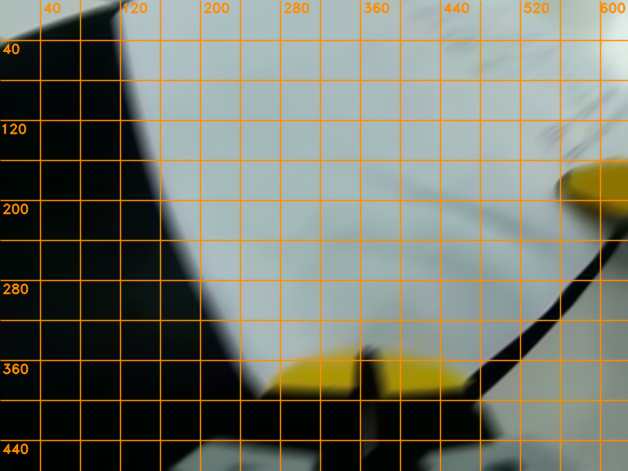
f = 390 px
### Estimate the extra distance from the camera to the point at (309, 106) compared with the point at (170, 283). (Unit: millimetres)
49 mm

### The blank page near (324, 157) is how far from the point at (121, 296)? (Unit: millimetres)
103 mm

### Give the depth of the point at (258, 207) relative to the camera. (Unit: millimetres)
153 mm

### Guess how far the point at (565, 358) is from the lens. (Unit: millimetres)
134 mm

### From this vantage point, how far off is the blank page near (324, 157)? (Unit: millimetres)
168 mm

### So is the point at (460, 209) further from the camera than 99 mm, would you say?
yes

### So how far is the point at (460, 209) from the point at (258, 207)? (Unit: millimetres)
86 mm

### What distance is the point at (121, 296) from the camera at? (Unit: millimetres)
129 mm

